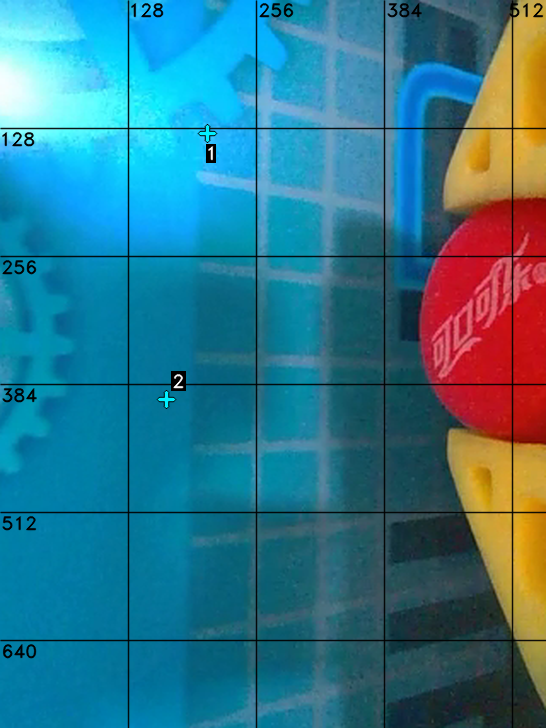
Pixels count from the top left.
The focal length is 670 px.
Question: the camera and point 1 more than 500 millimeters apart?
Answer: Nope

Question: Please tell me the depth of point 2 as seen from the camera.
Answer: The camera is 264 millimeters from point 2.

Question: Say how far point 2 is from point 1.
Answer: About 111 millimeters.

